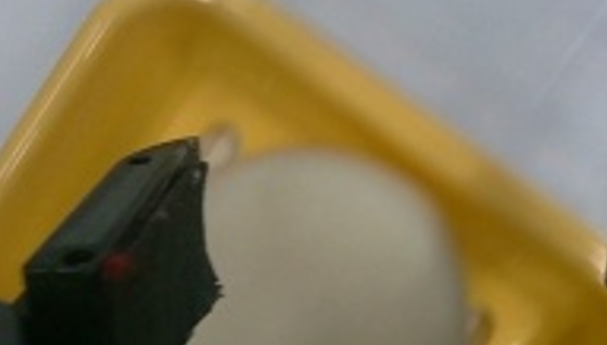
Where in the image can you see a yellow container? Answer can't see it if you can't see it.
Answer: (564, 311)
